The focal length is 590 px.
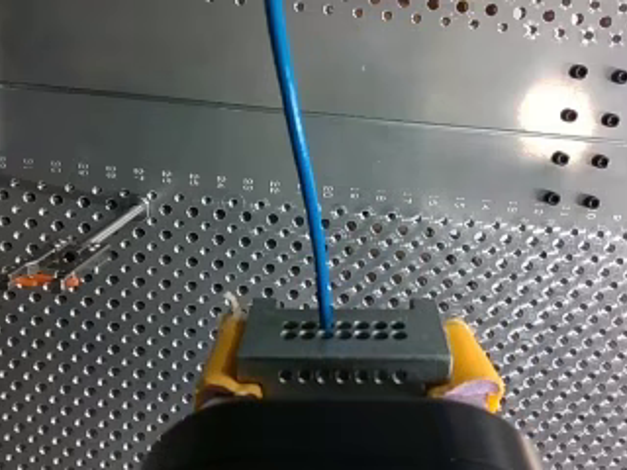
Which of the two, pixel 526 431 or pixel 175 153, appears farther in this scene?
pixel 526 431

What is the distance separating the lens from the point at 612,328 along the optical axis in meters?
0.466

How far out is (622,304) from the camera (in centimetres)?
46.0

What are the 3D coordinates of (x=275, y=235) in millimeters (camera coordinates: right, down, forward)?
(-29, 1, 452)

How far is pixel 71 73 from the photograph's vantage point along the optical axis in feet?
1.390

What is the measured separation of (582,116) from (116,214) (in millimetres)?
350

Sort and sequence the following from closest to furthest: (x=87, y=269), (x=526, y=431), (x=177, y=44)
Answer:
(x=87, y=269) < (x=177, y=44) < (x=526, y=431)

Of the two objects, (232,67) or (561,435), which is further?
(561,435)

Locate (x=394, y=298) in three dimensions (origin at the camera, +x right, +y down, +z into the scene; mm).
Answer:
(65, 51, 465)

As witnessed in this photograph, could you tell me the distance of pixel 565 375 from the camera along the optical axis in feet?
1.573

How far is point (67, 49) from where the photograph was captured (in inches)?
16.51

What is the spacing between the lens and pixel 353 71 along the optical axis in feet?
1.369

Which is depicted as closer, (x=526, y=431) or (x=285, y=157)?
(x=285, y=157)

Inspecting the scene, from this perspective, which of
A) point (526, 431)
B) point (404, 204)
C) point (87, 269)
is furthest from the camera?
point (526, 431)

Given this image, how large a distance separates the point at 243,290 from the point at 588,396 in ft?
0.989

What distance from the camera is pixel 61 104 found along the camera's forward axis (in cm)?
43.0

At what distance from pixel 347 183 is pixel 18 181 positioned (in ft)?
0.801

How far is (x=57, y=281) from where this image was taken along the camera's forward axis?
0.292m

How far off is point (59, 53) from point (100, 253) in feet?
0.553

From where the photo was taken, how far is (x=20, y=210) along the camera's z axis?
1.485 feet

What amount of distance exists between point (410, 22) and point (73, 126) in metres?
0.249

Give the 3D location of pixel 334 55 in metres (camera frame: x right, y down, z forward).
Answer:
(0.014, -0.125, 0.415)

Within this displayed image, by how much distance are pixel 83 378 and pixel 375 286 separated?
0.251 meters
